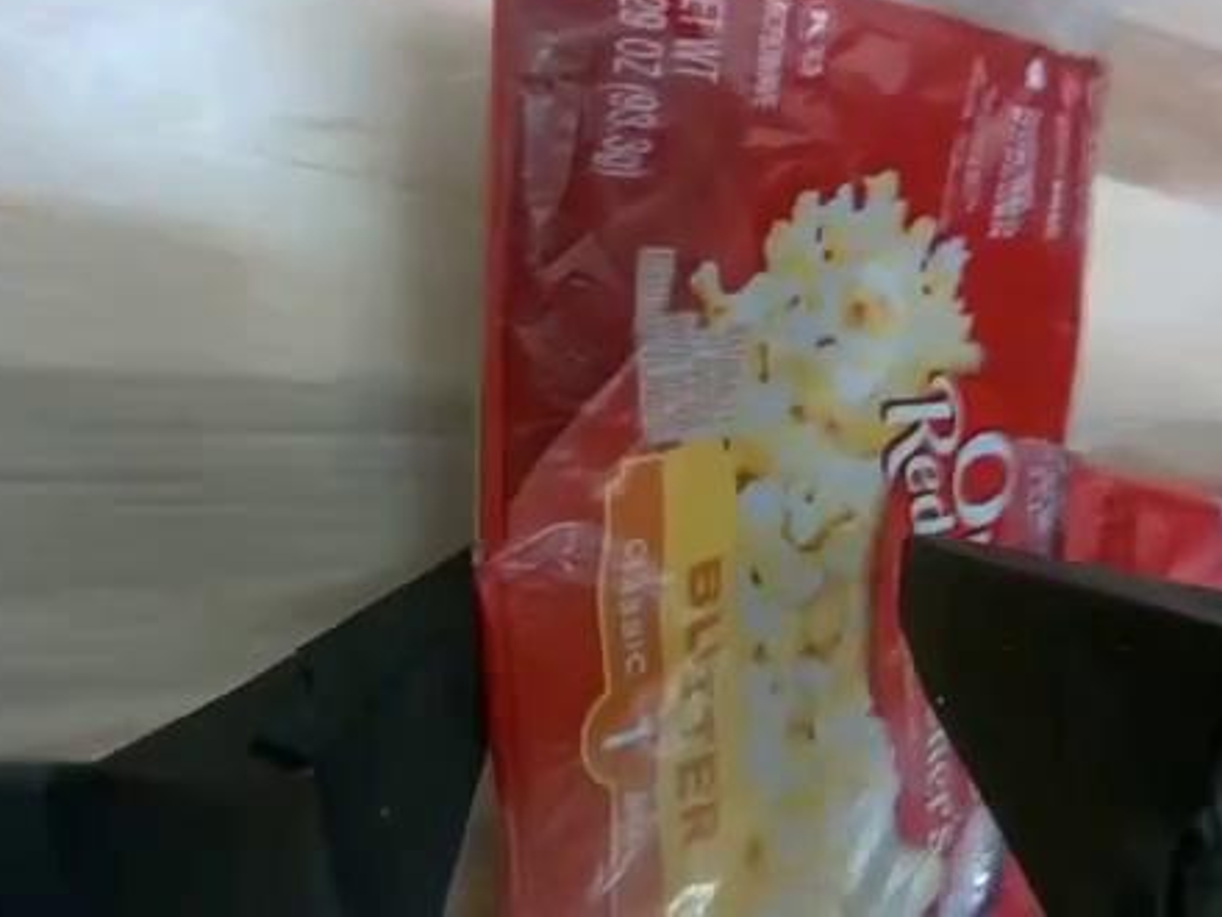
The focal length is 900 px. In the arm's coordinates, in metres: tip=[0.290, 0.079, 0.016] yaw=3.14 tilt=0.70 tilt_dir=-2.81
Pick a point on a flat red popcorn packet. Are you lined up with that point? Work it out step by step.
Flat red popcorn packet: pixel (784, 445)
Where the gripper would land if lowered straight down: (693, 582)
Gap right in the image: about 0.004 m
Gap up in the image: about 0.018 m
Image right, in the arm's axes = (cos(yaw), sin(yaw)) = (cos(3.14), sin(3.14)) = (-1.000, 0.002)
Image up, in the arm's axes = (-sin(yaw), cos(yaw)) = (-0.002, -1.000)
Move = gap right * image right + gap up * image up = 0.004 * (-1.000, 0.002) + 0.018 * (-0.002, -1.000) = (-0.004, -0.018) m
Goal = tip + move = (0.290, 0.079) + (-0.004, -0.018) = (0.286, 0.061) m
Length of the move = sqrt((-0.004)^2 + (-0.018)^2) = 0.018 m
Lined up (within 0.02 m)? 0.018 < 0.02, so yes
